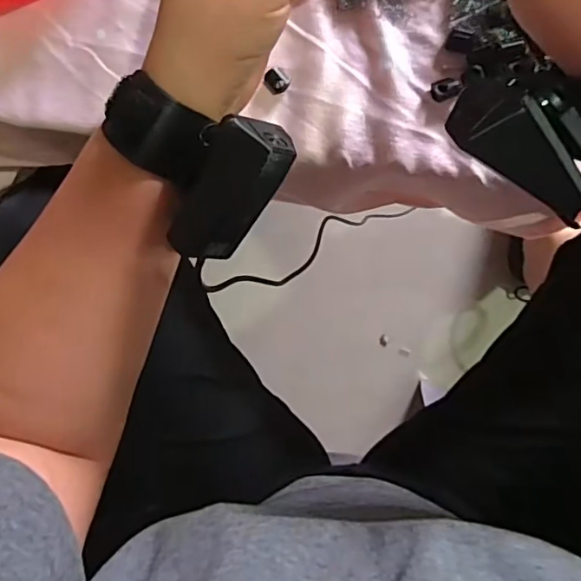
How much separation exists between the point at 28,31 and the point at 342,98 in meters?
0.206

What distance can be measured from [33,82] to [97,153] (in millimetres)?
130

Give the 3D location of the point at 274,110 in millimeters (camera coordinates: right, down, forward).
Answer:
(-11, -114, 322)

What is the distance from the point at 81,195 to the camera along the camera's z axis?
0.247 m

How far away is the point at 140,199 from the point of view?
0.249 m

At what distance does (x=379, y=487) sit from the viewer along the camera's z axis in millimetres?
401

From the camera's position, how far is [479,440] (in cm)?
45.3

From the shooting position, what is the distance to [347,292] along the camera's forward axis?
0.828 meters

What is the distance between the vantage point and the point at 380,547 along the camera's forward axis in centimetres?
28.9

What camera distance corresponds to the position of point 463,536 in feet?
0.955

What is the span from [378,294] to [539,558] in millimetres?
567

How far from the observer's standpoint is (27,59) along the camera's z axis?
0.319m

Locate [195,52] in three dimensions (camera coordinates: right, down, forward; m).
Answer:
(-0.041, -0.105, 0.219)

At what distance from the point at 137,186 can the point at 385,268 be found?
608mm

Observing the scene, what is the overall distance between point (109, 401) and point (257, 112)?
0.603 ft

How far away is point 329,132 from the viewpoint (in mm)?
320

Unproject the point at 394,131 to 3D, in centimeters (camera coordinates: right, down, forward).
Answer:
(6.0, -9.8, 31.8)
